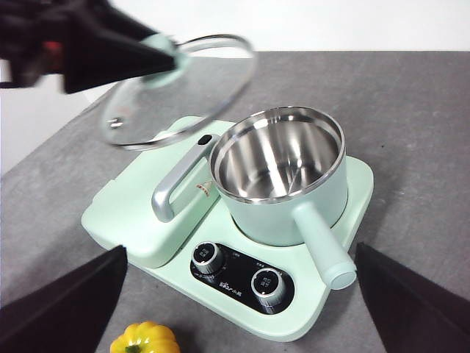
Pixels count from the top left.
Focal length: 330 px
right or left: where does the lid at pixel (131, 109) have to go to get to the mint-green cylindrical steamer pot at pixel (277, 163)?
Right
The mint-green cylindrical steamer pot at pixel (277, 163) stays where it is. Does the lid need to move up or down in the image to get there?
Down
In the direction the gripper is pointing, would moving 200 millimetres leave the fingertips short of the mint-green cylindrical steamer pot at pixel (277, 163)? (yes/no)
Yes
